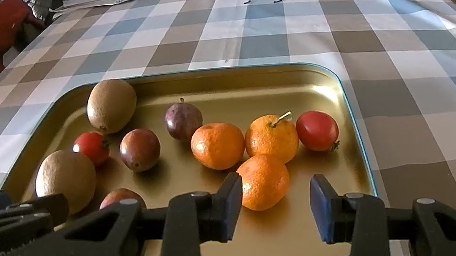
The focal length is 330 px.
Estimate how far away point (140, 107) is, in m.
0.33
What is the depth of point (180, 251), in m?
0.06
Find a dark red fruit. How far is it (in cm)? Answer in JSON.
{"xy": [139, 148], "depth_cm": 24.8}
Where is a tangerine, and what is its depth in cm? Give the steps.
Position in the image: (264, 176)
Edges: (259, 154), (269, 208)
Apparent size = √((269 − 259)² + (208 − 154)²) = 55 px
True size ≈ 3.8 cm
Distance from the camera = focal length × true size ÷ apparent size = 330 × 3.8 ÷ 55 = 22.8 cm
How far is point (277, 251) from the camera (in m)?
0.20
